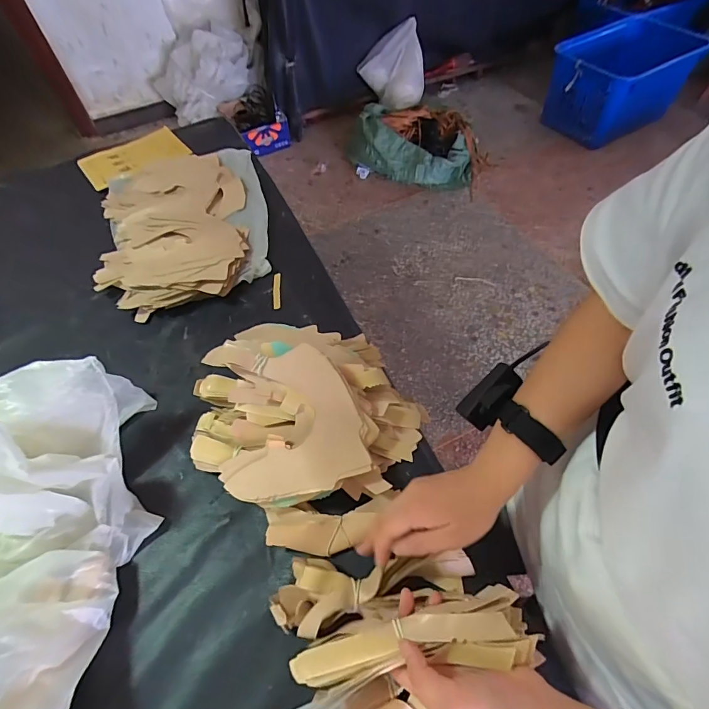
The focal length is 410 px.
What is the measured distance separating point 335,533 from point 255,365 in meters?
0.20

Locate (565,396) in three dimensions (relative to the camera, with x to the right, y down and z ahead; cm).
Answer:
(19.2, 3.8, 37.8)

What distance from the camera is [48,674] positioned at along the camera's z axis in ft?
1.13

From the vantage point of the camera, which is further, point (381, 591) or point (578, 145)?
point (578, 145)

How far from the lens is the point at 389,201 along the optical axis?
1.95 meters

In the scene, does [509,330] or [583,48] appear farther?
[583,48]

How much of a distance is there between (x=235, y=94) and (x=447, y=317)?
1781mm

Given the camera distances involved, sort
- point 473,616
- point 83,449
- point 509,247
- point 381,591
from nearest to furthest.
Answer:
point 473,616, point 381,591, point 83,449, point 509,247

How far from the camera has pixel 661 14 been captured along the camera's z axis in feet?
6.24

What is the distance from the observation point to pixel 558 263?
5.406 ft

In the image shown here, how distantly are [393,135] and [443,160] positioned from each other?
261mm

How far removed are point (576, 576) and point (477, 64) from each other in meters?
2.70

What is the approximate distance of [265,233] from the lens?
726mm

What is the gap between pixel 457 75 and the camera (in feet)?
7.66

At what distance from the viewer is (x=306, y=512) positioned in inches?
18.14

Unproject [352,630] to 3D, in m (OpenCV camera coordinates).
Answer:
(-0.001, 0.237, 0.355)

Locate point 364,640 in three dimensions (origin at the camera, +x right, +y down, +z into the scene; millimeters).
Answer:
(8, 236, 341)

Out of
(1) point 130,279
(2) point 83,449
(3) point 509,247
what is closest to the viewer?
(2) point 83,449

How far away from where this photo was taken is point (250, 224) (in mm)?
746

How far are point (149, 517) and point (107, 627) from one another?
0.345 feet

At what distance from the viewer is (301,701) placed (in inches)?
14.65

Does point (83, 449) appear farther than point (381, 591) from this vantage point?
Yes

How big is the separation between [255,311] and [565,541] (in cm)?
49.9
